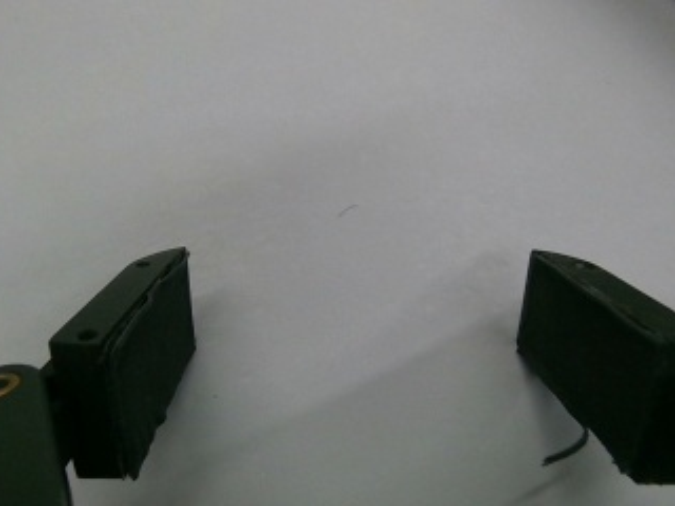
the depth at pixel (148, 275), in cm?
approx. 7.7 cm
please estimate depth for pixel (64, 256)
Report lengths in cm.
approx. 11.2 cm
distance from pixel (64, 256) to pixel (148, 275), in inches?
approx. 2.0 in
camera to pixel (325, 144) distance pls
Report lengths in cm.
approx. 13.1 cm
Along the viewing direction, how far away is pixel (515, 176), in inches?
approx. 5.0 in
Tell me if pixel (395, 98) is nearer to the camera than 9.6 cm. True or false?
false
